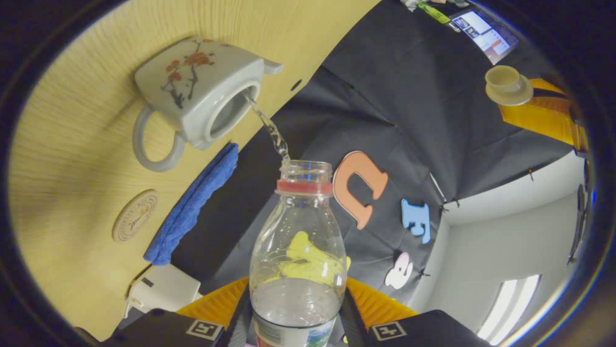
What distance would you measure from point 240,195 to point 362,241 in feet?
1.699

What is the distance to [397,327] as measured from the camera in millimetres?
54

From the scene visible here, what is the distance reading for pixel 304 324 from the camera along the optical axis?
76mm

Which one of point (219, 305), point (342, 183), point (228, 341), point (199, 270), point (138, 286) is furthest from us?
point (342, 183)

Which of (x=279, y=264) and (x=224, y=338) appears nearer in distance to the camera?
(x=224, y=338)

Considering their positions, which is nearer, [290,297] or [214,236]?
[290,297]

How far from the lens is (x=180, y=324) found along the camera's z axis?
46 millimetres

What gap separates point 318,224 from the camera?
99mm

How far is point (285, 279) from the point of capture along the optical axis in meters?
0.087

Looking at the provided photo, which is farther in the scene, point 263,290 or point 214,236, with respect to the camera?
point 214,236

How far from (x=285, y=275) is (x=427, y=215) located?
1046 mm

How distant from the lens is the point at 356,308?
0.261ft

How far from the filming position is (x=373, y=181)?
815 millimetres

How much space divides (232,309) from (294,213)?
6.6 cm

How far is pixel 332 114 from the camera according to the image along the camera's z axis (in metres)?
0.796

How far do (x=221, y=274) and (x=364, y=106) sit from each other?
93.8 centimetres

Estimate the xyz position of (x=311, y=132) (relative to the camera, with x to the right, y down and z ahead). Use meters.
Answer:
(0.015, -0.184, 0.775)

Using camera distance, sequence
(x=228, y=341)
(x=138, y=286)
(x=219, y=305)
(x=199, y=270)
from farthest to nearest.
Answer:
(x=199, y=270) > (x=138, y=286) > (x=219, y=305) > (x=228, y=341)

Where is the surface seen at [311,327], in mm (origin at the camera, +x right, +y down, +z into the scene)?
(4, 90, 77)

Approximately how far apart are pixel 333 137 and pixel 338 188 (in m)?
0.231

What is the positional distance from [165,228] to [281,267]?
1.240ft

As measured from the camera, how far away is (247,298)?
0.291ft

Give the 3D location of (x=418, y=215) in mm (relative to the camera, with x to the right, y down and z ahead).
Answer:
(553, 210, 878)
